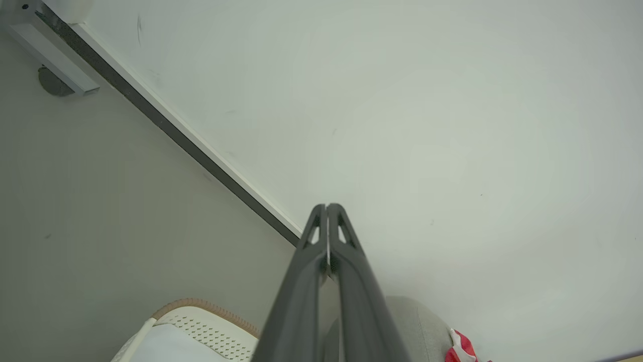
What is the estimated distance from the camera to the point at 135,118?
2.032 feet

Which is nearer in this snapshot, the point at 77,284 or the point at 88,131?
the point at 77,284

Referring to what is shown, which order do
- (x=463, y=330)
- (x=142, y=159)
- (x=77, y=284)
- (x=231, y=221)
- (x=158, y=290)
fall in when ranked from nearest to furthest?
(x=77, y=284)
(x=158, y=290)
(x=142, y=159)
(x=231, y=221)
(x=463, y=330)

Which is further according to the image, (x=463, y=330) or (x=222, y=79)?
(x=463, y=330)

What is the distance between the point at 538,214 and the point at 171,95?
1.097 m

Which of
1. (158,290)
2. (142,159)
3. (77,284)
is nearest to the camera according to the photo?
(77,284)

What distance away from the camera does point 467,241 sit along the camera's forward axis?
2.607 feet

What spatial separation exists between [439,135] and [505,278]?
654 millimetres

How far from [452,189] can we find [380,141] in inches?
10.34

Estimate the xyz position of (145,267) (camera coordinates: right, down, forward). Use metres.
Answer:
(-0.352, 0.151, 0.476)

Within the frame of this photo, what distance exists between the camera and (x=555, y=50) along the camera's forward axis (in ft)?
1.590

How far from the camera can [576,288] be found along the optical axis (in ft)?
2.849

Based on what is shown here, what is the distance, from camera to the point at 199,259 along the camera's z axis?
0.573 metres

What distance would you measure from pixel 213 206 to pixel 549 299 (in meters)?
1.294

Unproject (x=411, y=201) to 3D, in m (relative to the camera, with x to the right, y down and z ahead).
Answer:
(0.270, 0.030, 0.731)

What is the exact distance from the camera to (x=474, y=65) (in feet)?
1.707

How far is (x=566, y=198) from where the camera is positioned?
672mm

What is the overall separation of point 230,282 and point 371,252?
0.481 metres

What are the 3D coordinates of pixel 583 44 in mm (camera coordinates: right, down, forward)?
(552, -310, 471)

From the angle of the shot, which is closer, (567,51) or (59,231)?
(59,231)

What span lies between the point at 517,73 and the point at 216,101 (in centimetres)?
70.8

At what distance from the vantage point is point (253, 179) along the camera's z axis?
0.738 metres

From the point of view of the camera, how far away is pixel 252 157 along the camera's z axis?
0.699m
